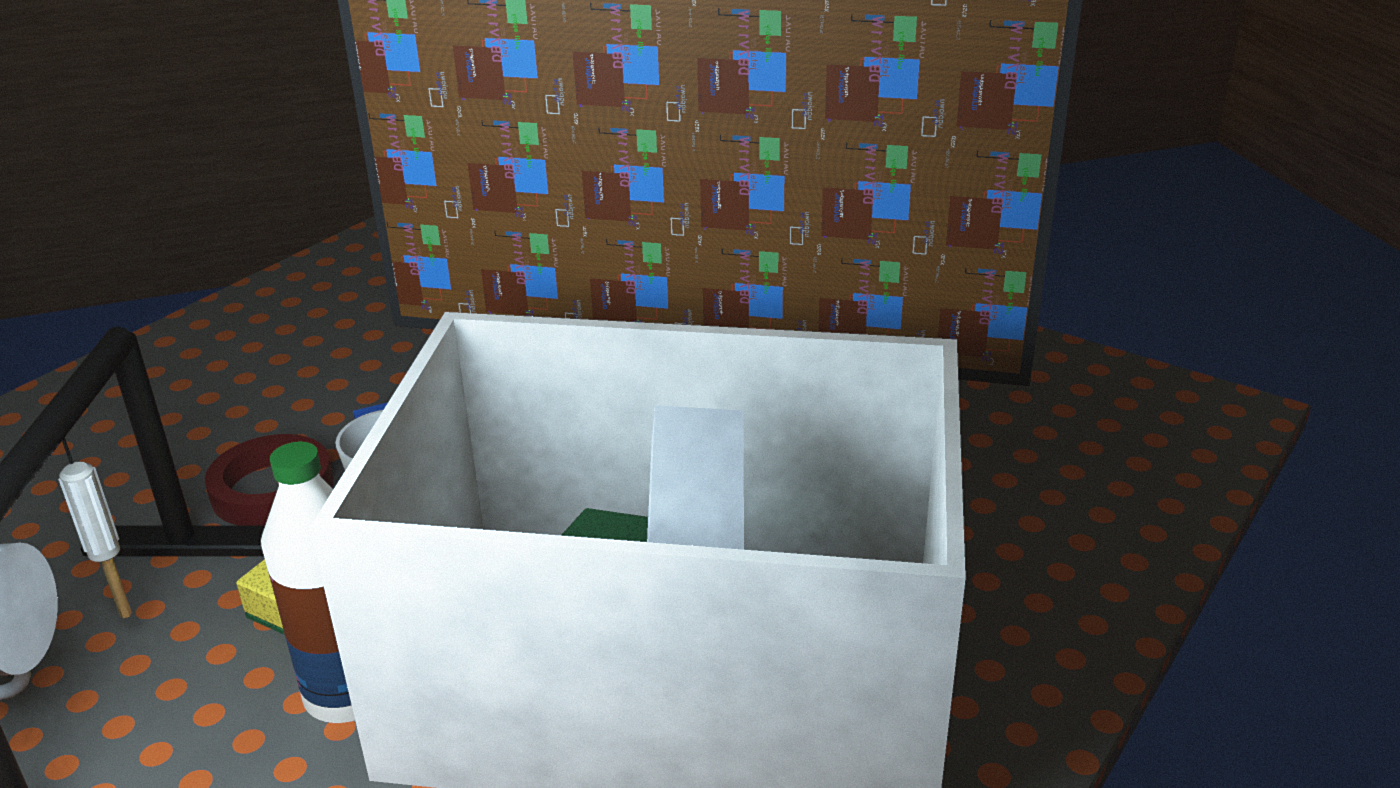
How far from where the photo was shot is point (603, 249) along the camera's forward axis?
106.3 centimetres

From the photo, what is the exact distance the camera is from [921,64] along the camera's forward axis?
925 mm

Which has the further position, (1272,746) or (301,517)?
(1272,746)

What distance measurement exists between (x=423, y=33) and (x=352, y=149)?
240.3cm

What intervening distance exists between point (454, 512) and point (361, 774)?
0.679 feet

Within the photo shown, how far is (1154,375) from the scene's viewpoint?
1298mm

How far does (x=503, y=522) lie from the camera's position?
107.8cm

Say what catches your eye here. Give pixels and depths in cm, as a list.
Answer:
- screwdriver (94,524): 93.3 cm

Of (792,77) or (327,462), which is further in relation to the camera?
(327,462)

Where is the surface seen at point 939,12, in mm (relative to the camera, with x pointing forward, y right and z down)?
(903, 166, -264)

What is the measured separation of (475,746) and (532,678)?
81 mm

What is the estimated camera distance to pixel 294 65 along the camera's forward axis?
10.283 ft

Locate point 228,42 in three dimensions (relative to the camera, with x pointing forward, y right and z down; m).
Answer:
(3.065, -1.105, -0.824)

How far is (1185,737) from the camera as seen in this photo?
6.680 feet

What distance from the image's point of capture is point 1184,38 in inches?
149.90

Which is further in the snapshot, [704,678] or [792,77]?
[792,77]

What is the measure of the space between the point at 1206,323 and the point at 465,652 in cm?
268.3

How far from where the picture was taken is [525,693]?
2.692 ft
